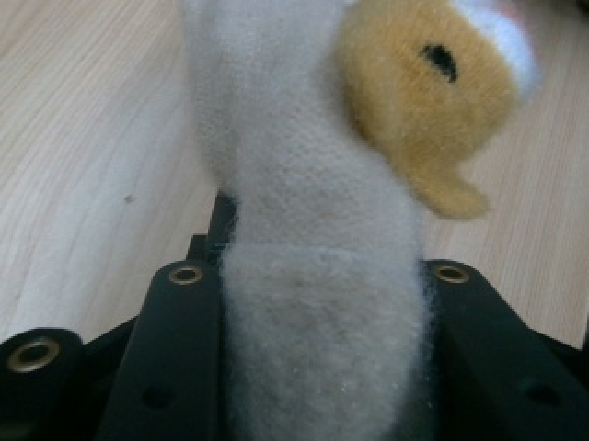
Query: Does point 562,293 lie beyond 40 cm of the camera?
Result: No
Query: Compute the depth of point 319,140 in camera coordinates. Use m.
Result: 0.073 m
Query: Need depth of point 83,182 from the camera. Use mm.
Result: 180 mm
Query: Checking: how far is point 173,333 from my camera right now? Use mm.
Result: 62 mm
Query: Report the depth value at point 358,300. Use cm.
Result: 6.7 cm
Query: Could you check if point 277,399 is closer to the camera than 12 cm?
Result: Yes
